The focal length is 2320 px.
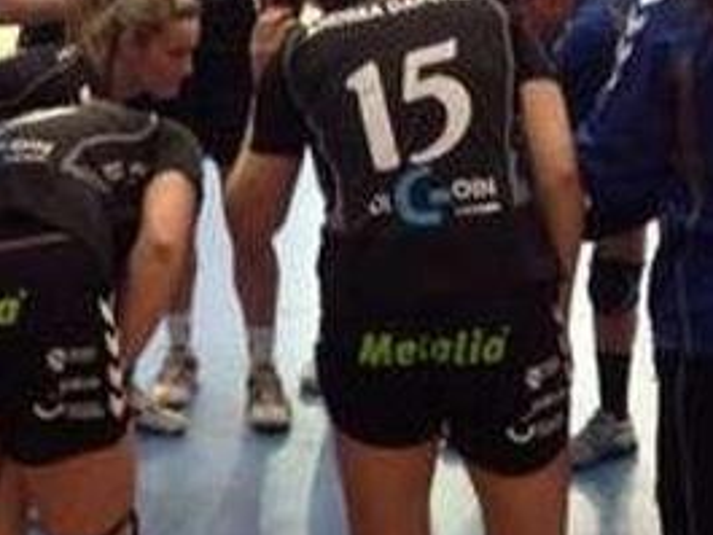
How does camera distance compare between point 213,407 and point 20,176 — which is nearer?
point 20,176

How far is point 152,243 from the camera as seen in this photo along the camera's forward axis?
3.66 metres

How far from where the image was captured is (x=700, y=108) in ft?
11.9

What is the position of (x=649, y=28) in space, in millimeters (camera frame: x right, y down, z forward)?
(455, -374, 3649)

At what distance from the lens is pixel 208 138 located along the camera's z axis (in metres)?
6.21

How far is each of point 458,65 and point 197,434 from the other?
270 centimetres

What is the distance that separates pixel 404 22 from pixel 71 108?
0.57 metres

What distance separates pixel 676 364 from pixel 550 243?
31cm

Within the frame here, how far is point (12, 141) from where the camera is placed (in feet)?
12.0

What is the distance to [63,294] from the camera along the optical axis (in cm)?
355

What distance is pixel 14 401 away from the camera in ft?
11.8

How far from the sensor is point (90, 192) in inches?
143

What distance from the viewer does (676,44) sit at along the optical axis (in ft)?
11.9

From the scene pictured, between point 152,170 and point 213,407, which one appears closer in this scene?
point 152,170

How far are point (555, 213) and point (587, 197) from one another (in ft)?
0.25

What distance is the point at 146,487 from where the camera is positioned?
18.9 ft

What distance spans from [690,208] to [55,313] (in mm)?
1027

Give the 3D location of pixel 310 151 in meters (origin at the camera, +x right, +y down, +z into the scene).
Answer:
(-0.08, -0.21, 4.16)

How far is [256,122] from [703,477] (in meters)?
0.94

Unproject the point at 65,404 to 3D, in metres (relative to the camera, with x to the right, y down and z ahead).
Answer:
(-0.45, 0.21, 3.59)
